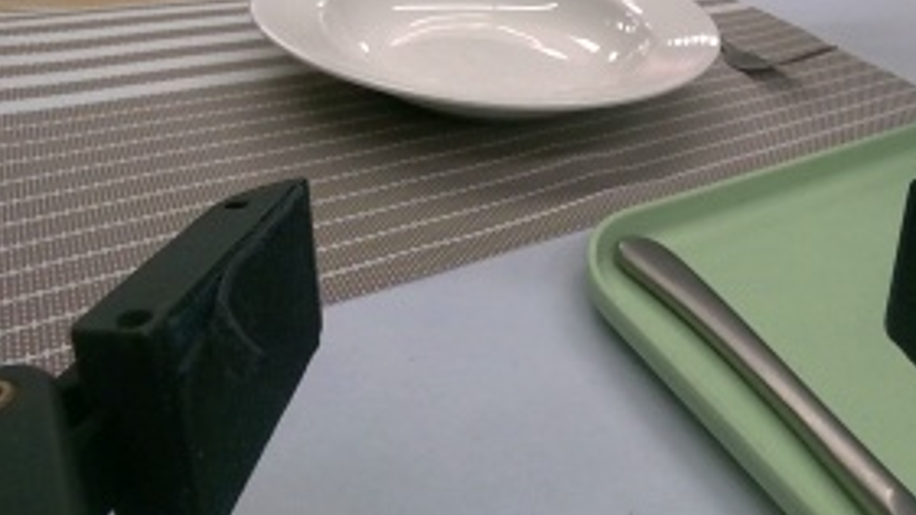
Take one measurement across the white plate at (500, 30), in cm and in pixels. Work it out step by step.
True size ≈ 19.7 cm
Edges: (262, 27), (715, 27)
Size in the image = 715 − 262 = 453 px
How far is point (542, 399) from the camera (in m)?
0.185
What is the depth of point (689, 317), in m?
0.207
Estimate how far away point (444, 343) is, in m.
0.198
